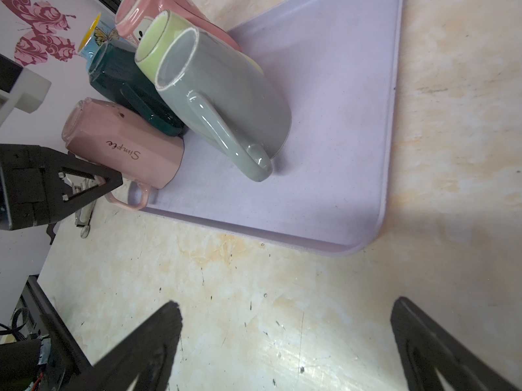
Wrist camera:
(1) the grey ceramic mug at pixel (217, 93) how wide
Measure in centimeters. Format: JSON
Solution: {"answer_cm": 6.9}
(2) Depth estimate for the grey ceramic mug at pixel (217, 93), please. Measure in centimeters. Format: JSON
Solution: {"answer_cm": 16.2}
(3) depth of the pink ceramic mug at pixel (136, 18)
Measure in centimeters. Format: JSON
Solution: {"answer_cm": 23.4}
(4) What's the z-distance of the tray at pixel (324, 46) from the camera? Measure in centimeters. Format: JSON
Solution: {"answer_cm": 23.3}
